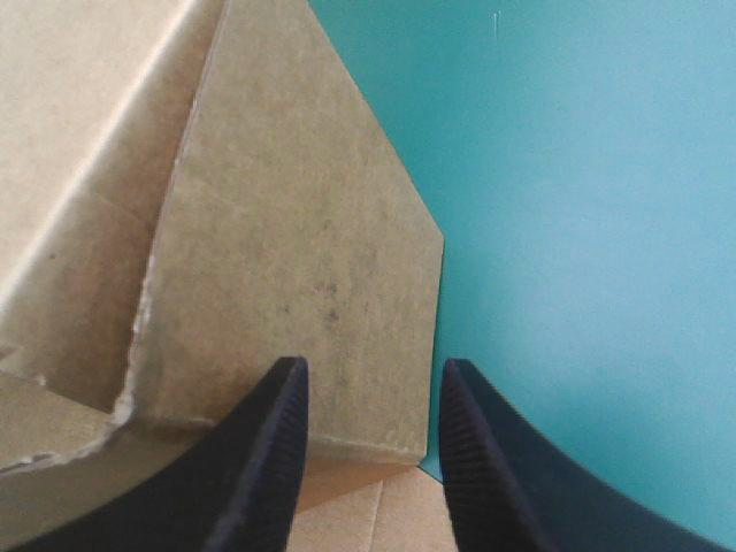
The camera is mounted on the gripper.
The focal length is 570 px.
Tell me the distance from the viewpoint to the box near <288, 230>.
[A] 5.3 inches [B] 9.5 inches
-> A
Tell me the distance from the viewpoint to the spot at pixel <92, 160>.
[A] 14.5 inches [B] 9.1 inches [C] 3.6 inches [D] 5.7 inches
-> C
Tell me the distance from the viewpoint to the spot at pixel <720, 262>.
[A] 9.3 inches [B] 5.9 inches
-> A
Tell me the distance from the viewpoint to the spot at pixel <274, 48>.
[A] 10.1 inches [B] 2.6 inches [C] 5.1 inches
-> C
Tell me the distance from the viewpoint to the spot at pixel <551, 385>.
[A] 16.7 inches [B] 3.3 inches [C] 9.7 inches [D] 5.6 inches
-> C
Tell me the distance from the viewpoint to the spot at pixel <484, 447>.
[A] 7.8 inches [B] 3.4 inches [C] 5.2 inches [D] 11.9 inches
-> B
